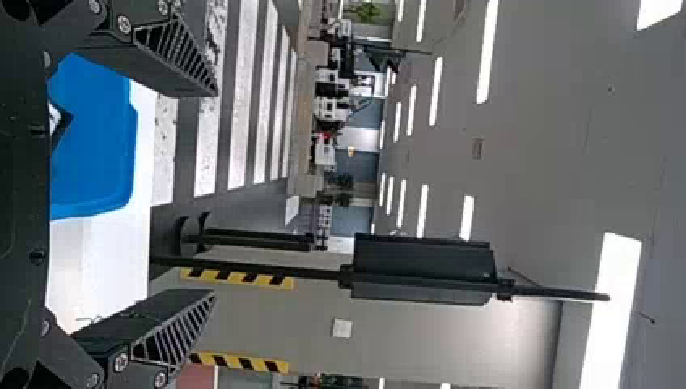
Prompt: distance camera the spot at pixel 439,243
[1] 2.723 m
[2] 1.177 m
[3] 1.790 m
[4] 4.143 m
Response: 3

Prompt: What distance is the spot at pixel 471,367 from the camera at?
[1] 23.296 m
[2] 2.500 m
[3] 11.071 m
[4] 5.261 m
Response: 2

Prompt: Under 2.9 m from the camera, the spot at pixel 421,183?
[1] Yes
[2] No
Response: 2

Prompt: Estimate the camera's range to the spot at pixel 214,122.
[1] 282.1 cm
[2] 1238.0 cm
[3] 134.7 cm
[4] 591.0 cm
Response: 1

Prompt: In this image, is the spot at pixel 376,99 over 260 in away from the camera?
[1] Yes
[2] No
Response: 1

